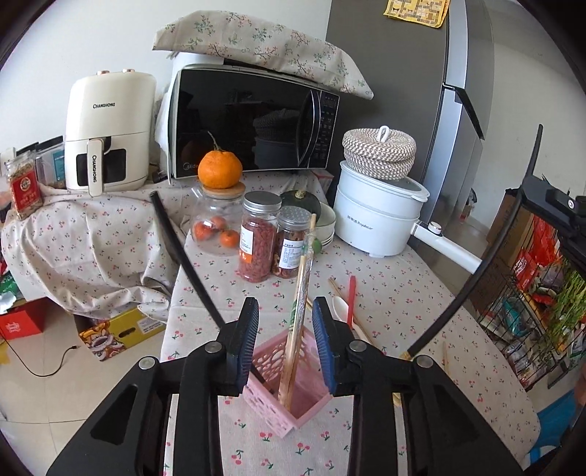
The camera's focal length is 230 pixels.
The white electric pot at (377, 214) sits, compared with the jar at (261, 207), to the right in the photo.
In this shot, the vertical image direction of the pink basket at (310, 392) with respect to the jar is down.
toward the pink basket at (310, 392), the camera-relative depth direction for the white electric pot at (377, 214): closer
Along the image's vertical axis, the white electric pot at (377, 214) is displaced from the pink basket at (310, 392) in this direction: up.
